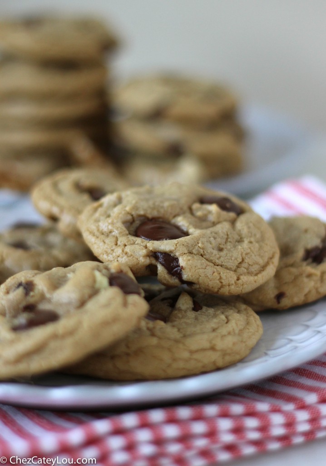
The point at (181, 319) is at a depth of 12 inches.
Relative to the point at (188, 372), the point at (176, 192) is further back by 2 inches.
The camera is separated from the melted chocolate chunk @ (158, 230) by 12 inches.
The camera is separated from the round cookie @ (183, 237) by 12 inches.
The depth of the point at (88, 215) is 13 inches.
